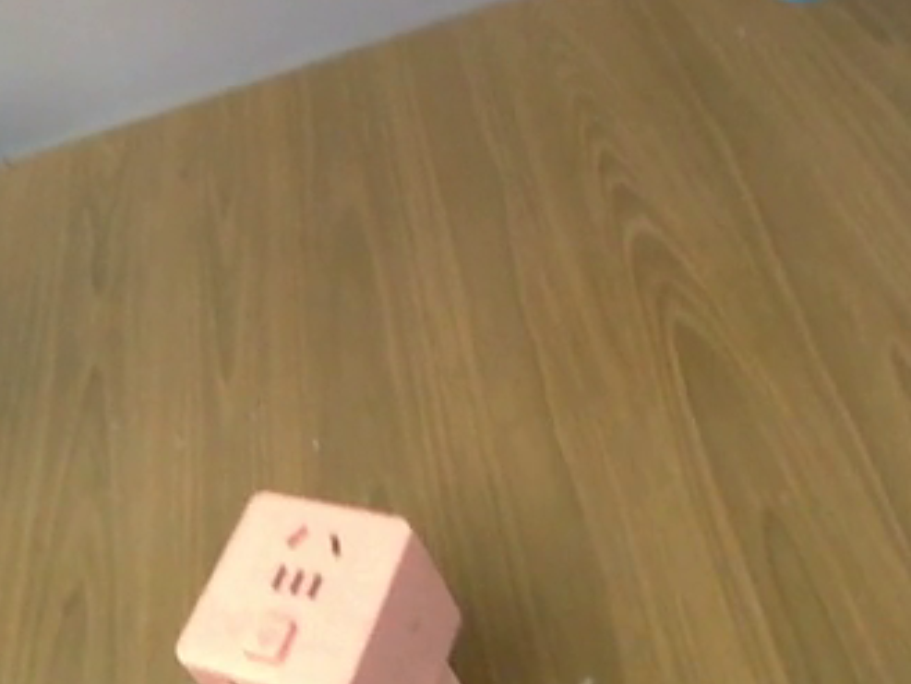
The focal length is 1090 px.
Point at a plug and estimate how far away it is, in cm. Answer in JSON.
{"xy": [319, 632], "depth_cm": 31.2}
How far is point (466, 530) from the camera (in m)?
0.426
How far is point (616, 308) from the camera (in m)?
0.487
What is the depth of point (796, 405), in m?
0.428
